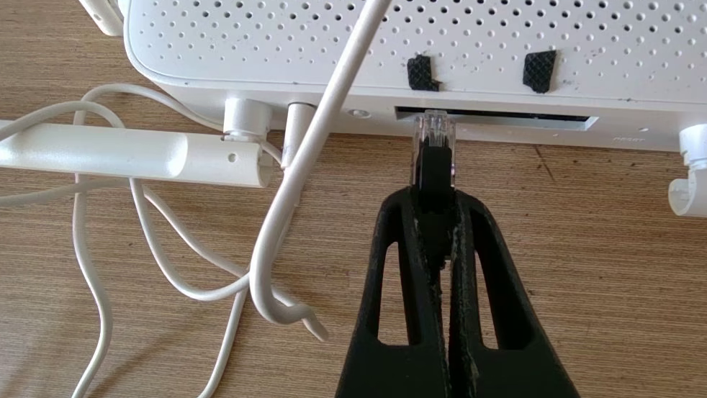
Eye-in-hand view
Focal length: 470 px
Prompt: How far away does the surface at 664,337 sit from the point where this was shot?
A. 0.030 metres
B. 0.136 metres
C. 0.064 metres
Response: B

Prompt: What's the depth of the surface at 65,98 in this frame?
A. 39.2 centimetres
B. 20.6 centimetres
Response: B

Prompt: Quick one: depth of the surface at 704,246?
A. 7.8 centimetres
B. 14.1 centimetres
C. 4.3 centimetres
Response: B

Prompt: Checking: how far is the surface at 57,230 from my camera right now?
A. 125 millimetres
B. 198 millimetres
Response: B

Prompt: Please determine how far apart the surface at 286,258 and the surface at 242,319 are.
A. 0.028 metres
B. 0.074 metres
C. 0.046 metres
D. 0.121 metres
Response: A

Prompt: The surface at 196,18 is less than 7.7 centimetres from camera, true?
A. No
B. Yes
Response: A

